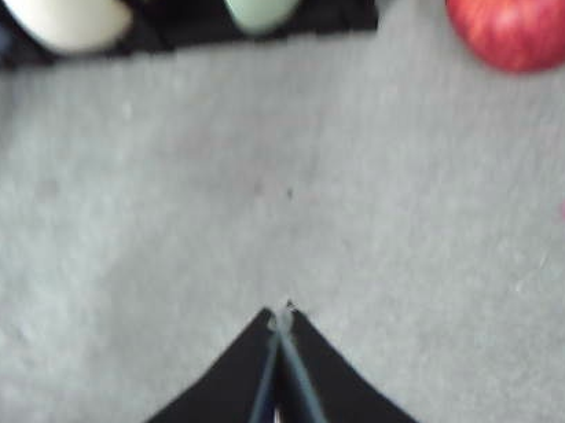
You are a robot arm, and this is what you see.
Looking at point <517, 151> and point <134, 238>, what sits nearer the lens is point <517, 151>.
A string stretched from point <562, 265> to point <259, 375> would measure 246 mm.
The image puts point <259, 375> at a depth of 98 mm.
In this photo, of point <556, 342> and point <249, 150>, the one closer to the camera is point <556, 342>.
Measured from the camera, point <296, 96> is 407 mm away.
